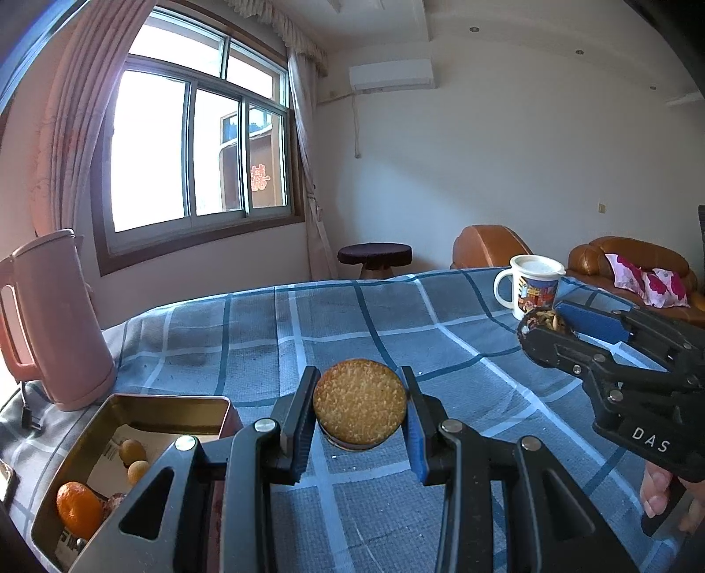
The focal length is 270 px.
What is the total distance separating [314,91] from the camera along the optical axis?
2012 millimetres

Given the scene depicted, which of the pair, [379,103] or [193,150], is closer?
[193,150]

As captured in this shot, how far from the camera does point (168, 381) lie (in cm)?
27.5

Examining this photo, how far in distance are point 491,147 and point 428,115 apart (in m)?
0.649

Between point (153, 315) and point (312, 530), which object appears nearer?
point (312, 530)

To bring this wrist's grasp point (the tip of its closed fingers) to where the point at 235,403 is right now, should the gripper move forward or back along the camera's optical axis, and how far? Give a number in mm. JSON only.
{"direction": "forward", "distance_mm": 123}

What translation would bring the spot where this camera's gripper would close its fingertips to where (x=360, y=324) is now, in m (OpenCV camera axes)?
(0.009, -0.006, 0.257)

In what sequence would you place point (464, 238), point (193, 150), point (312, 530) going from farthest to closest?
point (464, 238)
point (193, 150)
point (312, 530)

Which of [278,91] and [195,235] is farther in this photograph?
[278,91]

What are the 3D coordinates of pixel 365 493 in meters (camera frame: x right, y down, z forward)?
(0.008, 0.133, 0.156)

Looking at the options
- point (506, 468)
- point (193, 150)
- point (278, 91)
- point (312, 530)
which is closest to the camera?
point (506, 468)

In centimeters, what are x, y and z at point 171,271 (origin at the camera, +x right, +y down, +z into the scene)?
(-88.7, -15.8, 108.6)

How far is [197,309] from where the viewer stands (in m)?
0.376

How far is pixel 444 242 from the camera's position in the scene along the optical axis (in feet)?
7.946

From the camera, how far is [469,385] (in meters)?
0.260

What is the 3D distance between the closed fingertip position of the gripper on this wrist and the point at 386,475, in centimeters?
10.3

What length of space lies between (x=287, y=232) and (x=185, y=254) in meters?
1.075

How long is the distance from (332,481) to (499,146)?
106.90 inches

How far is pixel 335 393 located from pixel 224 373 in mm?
264

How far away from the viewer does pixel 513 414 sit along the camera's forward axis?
208 mm

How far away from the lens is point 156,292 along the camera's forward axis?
1.005 metres

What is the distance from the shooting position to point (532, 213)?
205.7 cm

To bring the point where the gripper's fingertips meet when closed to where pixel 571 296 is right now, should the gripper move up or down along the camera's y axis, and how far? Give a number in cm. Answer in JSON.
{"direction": "up", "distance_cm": 4.9}

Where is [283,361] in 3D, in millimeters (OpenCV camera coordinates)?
(-87, 71, 320)

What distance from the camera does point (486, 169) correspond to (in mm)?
2046

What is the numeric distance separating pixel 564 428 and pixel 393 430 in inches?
8.03

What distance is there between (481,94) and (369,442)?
2.878 metres
